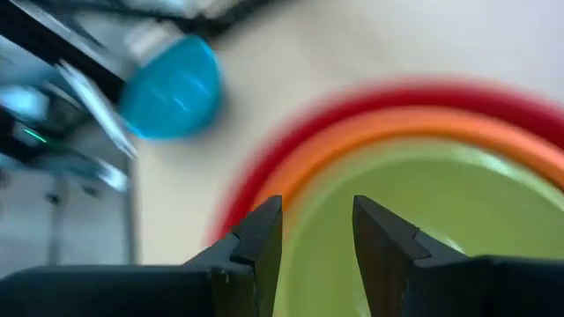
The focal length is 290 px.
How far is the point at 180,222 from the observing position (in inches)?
15.21

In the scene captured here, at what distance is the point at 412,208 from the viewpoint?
21.7cm

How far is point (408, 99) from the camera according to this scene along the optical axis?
23.7cm

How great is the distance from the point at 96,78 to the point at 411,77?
0.467 m

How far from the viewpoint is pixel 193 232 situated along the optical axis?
1.215 feet

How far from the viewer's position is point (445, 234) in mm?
207

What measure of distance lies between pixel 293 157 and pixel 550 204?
0.573 feet

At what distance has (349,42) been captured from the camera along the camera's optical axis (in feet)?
1.288

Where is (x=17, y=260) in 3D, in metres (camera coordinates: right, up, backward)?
(-1.720, -0.649, -1.826)

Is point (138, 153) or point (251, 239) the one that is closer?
point (251, 239)

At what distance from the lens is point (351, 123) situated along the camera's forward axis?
0.789ft

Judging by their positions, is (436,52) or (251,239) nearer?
(251,239)

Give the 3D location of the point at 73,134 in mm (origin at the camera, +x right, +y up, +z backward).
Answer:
(-404, 49, -544)

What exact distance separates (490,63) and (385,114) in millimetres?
203

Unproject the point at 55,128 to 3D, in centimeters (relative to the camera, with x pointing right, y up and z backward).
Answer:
(-44.6, 6.2, -55.2)

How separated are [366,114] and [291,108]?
157 mm

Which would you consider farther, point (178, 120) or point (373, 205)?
point (178, 120)

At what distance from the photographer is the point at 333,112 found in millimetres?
252

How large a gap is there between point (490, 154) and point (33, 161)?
725 mm

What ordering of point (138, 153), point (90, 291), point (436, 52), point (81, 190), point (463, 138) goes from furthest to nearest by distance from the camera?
point (81, 190), point (138, 153), point (436, 52), point (463, 138), point (90, 291)

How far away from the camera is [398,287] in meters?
0.068

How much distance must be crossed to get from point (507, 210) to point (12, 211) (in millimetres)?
2890

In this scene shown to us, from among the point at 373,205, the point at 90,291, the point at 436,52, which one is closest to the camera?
the point at 90,291
